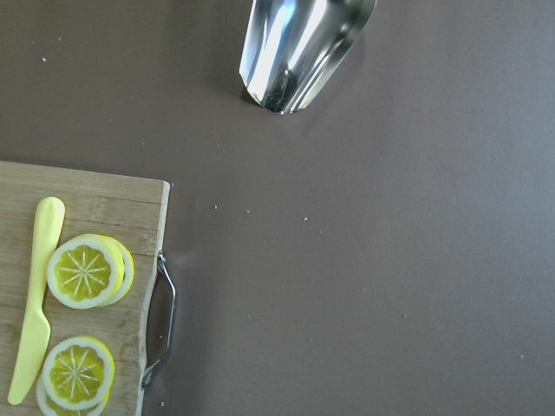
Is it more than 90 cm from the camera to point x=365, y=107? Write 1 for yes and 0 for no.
0

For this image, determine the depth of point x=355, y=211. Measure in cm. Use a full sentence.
The distance between the lens and point x=355, y=211 is 35.8 cm.

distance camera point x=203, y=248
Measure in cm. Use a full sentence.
Point x=203, y=248 has a depth from the camera of 35.5 cm.

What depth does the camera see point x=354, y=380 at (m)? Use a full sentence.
From where the picture was taken, point x=354, y=380 is about 0.350 m away.

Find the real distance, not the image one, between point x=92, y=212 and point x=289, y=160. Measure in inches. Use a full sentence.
Point x=92, y=212 and point x=289, y=160 are 6.9 in apart.

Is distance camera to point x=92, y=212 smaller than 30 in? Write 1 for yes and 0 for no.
1

